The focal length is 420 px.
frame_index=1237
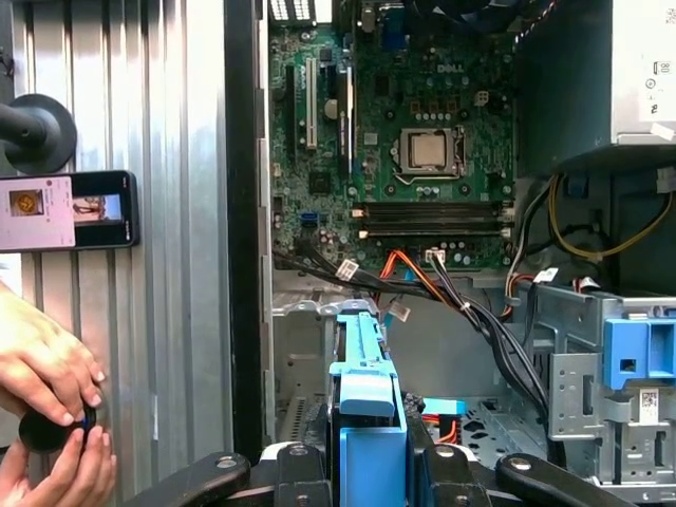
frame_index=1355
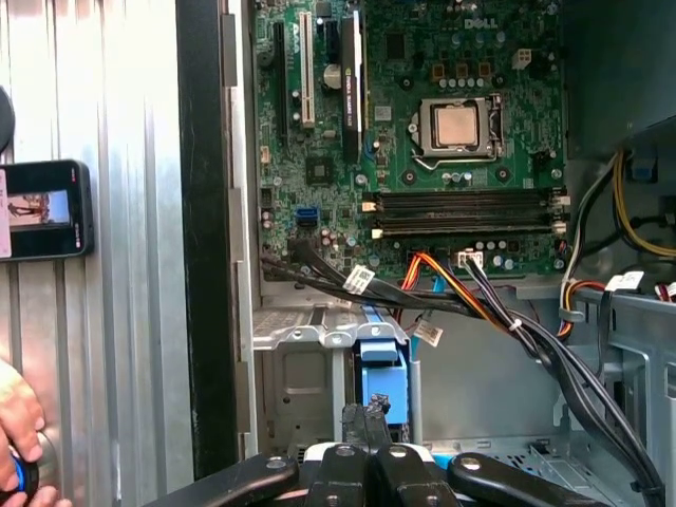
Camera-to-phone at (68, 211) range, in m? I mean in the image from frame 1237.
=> Approximately 0.425 m
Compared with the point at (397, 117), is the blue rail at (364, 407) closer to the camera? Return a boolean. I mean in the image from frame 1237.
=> True
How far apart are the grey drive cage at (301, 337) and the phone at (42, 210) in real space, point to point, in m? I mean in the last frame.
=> Approximately 0.276 m
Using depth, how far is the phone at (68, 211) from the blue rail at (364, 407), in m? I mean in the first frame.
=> Approximately 0.420 m
